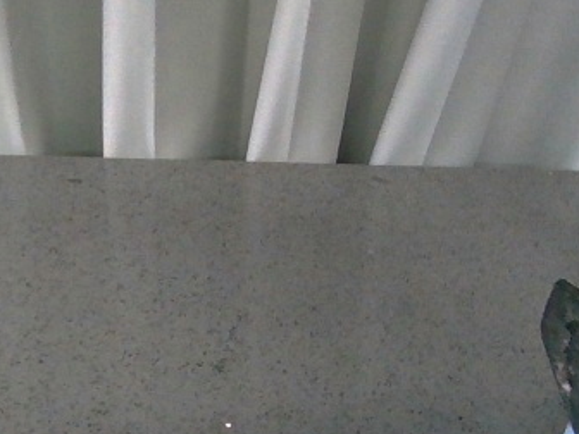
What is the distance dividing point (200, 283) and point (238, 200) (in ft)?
0.371

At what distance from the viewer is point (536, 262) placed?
1.922 ft

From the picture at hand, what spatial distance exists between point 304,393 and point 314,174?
0.843 feet

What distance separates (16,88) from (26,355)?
10.11 inches

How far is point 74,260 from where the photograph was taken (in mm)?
519

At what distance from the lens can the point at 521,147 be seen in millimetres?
714

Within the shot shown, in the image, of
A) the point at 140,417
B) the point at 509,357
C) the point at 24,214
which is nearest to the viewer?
the point at 140,417

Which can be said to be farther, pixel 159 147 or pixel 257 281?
pixel 159 147

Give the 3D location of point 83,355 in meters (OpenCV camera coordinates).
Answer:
(-0.136, 0.092, 0.446)

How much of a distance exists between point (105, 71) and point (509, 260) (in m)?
0.370

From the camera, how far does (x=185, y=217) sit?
0.578 m

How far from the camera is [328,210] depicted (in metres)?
0.611

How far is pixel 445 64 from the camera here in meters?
0.599

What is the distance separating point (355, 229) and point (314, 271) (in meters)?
0.069

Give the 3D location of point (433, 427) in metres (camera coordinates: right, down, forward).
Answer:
(0.085, 0.126, 0.442)

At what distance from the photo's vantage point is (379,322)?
507 mm

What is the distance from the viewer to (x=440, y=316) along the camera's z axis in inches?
20.57

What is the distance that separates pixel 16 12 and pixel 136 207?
194 millimetres

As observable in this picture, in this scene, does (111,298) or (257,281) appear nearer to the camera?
(111,298)

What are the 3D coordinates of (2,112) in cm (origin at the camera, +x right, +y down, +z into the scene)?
(-26.0, -9.4, 59.2)

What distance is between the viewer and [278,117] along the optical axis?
2.066 ft

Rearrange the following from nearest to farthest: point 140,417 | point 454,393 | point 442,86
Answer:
1. point 140,417
2. point 454,393
3. point 442,86
